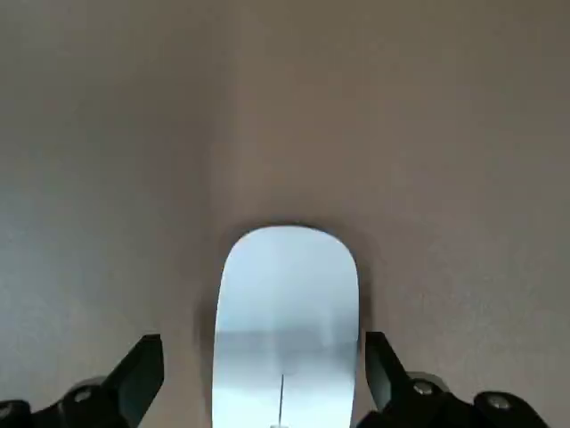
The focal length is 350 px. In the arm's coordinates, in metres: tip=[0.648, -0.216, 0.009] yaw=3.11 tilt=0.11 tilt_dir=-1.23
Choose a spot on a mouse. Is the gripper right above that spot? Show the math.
Mouse: at (286, 336)
Spot straight below the gripper: (267, 336)
Offset right in the image ~ 0.009 m
Offset up in the image ~ 0.006 m
Image right, in the arm's axes = (cos(yaw), sin(yaw)) = (cos(3.11), sin(3.11)) = (-1.000, 0.032)
Image up, in the arm's axes = (-sin(yaw), cos(yaw)) = (-0.032, -1.000)
Move = offset right * image right + offset up * image up = 0.009 * (-1.000, 0.032) + 0.006 * (-0.032, -1.000) = (-0.009, -0.006) m
Target = tip + move = (0.648, -0.216) + (-0.009, -0.006) = (0.639, -0.222) m
Distance to move = sqrt((-0.009)**2 + (-0.006)**2) = 0.011 m
Lined up (within 0.02 m)? 0.011 < 0.02, so yes
